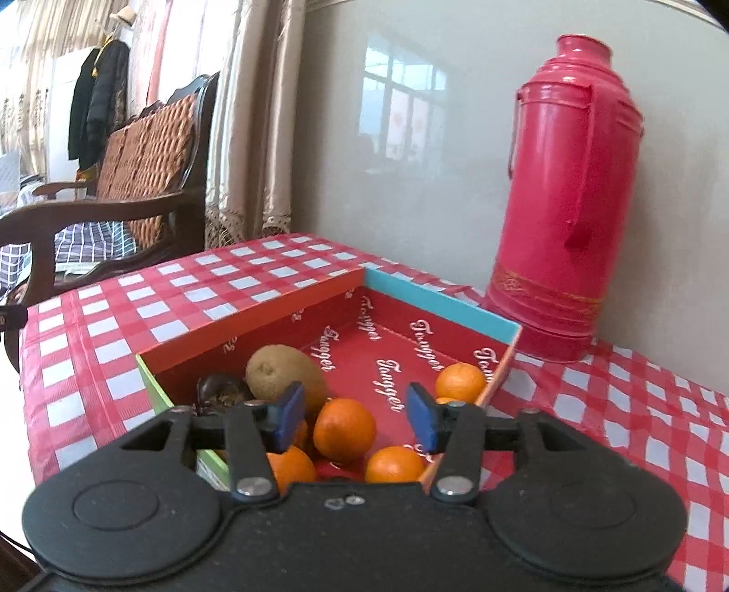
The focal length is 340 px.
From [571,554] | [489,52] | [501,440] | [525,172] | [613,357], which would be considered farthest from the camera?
[489,52]

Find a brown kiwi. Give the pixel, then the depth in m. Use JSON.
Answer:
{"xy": [278, 371], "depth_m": 0.190}

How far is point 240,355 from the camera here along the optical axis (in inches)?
9.48

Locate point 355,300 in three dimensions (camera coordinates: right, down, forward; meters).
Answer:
(0.000, -0.009, 0.340)

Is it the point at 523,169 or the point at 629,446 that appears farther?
the point at 523,169

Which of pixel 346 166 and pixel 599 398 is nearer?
pixel 599 398

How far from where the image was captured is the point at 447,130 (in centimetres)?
45.7

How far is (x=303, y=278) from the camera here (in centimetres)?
44.6

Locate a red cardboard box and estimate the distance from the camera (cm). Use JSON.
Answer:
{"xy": [255, 324], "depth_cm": 24.5}

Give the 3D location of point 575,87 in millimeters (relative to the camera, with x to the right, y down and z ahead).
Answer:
(199, -201, 208)

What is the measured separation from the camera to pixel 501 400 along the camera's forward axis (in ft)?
0.84

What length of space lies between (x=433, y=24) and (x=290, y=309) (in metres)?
0.52

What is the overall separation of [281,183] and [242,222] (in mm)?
113

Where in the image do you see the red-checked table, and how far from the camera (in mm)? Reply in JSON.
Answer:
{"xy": [114, 346], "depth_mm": 258}

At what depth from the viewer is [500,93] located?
15.06 inches

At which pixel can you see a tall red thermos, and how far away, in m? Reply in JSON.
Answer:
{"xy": [570, 191], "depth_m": 0.247}

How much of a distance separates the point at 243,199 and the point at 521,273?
54.1 cm

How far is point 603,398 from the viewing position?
0.25 metres

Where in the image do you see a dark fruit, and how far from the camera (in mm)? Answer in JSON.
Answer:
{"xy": [219, 393], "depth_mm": 192}

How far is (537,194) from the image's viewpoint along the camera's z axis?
0.28 m

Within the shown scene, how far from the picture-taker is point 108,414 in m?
0.19

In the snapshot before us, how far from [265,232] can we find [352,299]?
413 millimetres
